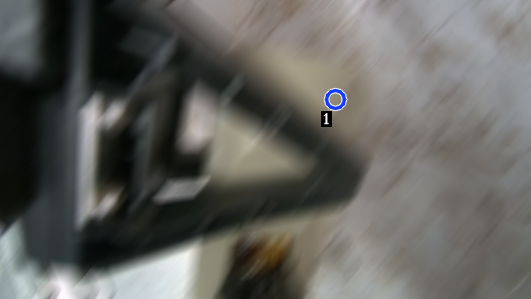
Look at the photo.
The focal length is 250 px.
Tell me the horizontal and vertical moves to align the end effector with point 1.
right 2.5 cm and up 6.3 cm
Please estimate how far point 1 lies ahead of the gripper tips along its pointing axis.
1.0 cm
